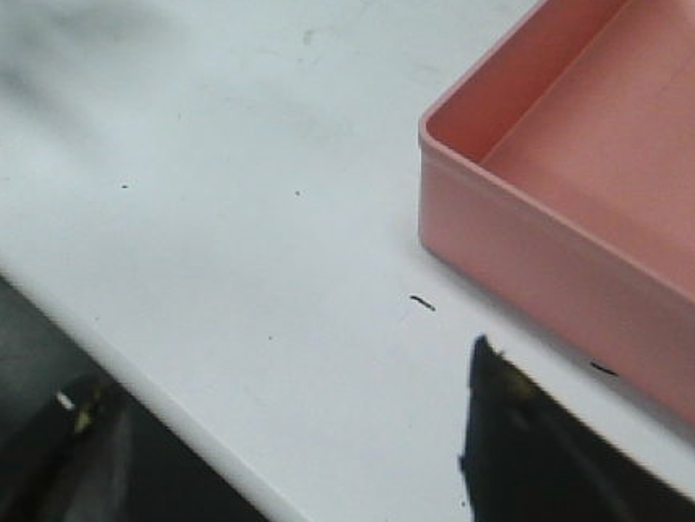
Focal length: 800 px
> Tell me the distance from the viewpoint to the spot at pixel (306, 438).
40.8 centimeters
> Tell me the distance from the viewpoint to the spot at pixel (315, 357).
43.1 centimeters
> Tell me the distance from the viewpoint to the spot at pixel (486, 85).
42.8 centimeters
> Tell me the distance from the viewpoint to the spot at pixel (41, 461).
8.6 centimeters
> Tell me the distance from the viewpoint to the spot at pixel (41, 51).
53.4 centimeters
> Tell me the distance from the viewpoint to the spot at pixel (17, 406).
117.3 centimeters
